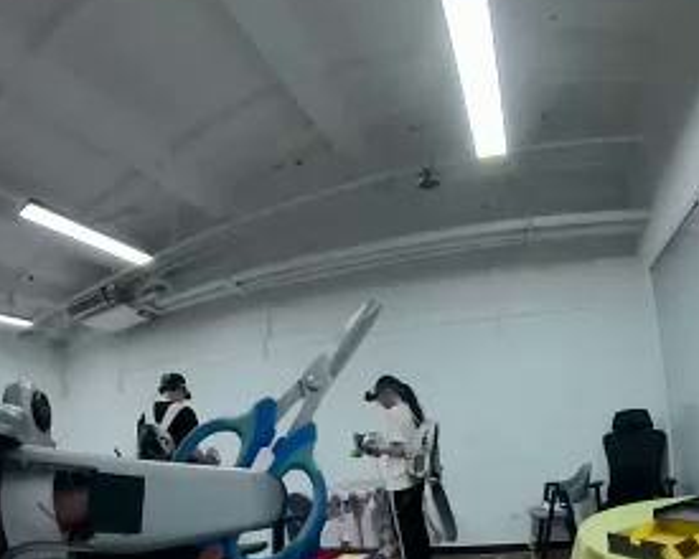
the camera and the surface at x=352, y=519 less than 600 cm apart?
yes

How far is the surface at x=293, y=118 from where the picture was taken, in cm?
349.9 cm

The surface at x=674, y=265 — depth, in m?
2.134 m

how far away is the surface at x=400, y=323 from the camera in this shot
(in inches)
146.7 in

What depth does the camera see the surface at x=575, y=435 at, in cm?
258.1 cm

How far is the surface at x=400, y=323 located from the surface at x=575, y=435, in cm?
194.1 cm

